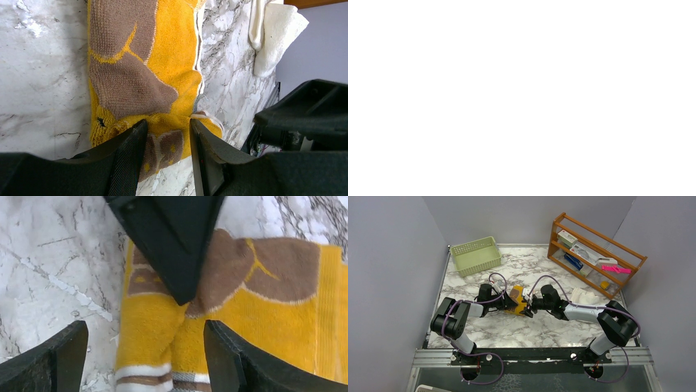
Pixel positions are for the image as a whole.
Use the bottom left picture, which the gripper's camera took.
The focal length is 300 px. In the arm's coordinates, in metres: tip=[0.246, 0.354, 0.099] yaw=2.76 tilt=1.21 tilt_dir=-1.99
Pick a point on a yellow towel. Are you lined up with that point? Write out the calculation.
Yellow towel: pixel (279, 321)
Spot straight below the gripper: (142, 341)
Offset right in the image ~ 0.107 m
Offset up in the image ~ 0.019 m
Image right, in the arm's axes = (cos(yaw), sin(yaw)) = (cos(2.76), sin(2.76)) = (-0.928, 0.372)
Image up, in the arm's axes = (-sin(yaw), cos(yaw)) = (-0.372, -0.928)
Move = offset right * image right + offset up * image up = 0.107 * (-0.928, 0.372) + 0.019 * (-0.372, -0.928) = (-0.106, 0.022) m
New position = tip + move = (0.246, 0.354) + (-0.106, 0.022) = (0.140, 0.376) m
Distance to move = sqrt((-0.106)**2 + 0.022**2) = 0.108 m
Lined up (within 0.02 m)? 0.108 >= 0.02, so no
